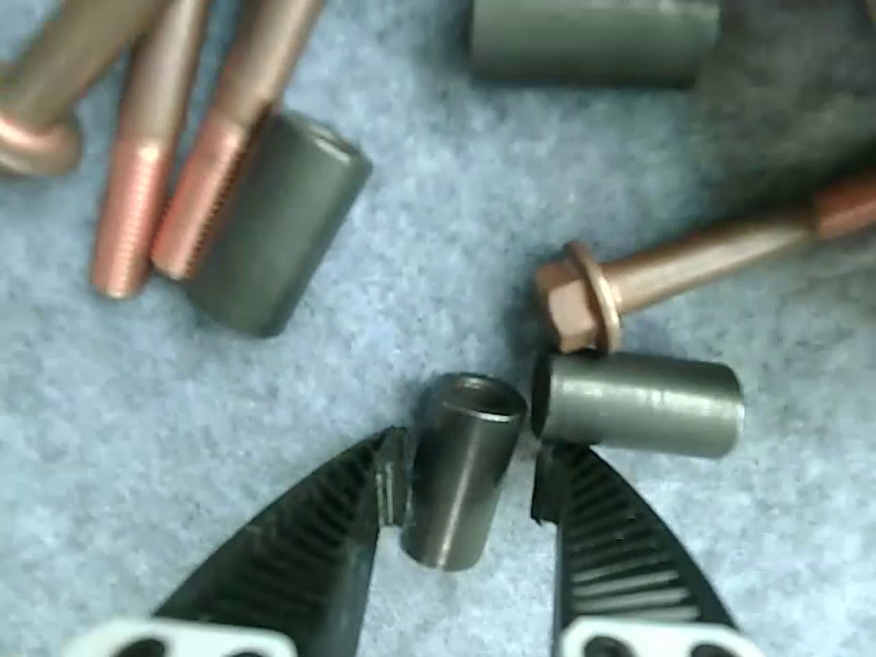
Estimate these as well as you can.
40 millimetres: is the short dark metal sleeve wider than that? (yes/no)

no

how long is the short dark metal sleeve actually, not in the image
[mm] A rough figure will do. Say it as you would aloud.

thirty-seven millimetres

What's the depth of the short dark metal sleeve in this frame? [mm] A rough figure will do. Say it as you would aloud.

one hundred nine millimetres

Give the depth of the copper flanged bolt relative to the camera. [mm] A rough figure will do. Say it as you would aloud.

one hundred three millimetres

